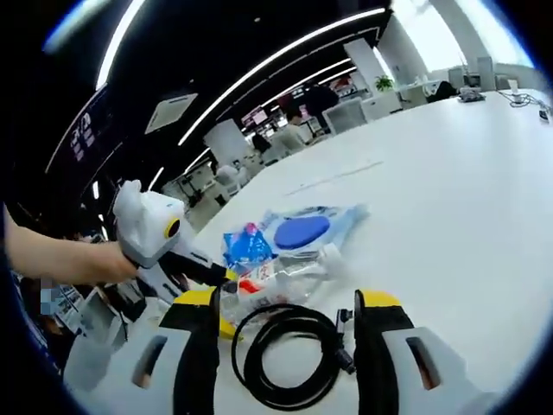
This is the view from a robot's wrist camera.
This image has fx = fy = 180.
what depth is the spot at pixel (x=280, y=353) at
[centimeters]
14.2 cm.
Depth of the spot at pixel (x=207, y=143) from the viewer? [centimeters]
I'd say 516.6 cm.
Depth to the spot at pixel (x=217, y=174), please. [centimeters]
315.9 cm.
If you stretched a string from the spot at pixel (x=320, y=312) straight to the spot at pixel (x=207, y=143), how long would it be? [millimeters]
Approximately 6018 mm.
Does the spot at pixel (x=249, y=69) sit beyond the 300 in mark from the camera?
no
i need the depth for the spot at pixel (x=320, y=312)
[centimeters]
16.6 cm.
